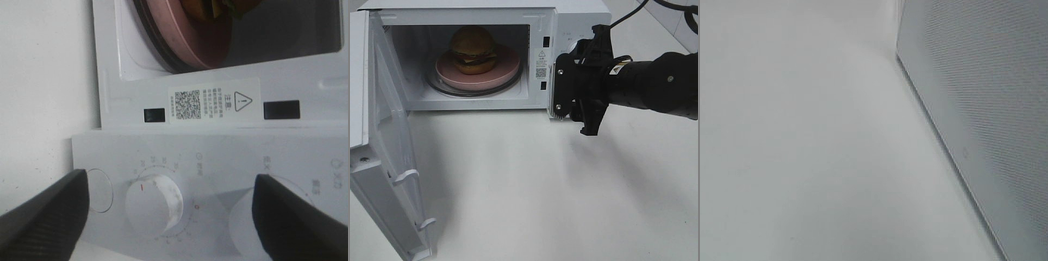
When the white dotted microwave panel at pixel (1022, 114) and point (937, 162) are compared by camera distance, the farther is point (937, 162).
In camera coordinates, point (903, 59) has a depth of 0.48 m.
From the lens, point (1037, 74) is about 0.28 m away.
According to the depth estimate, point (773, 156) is 0.40 m from the camera.
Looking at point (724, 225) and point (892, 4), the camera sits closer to point (724, 225).
